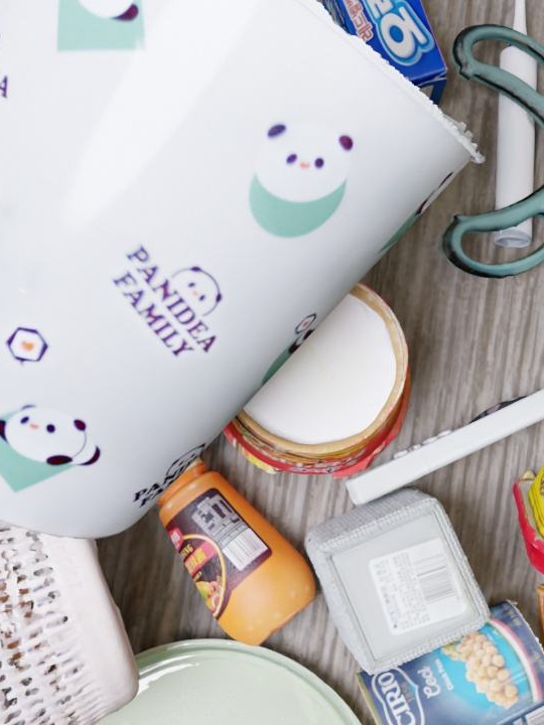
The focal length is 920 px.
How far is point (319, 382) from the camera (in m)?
0.529
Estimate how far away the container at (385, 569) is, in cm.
56.4
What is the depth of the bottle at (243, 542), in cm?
59.5
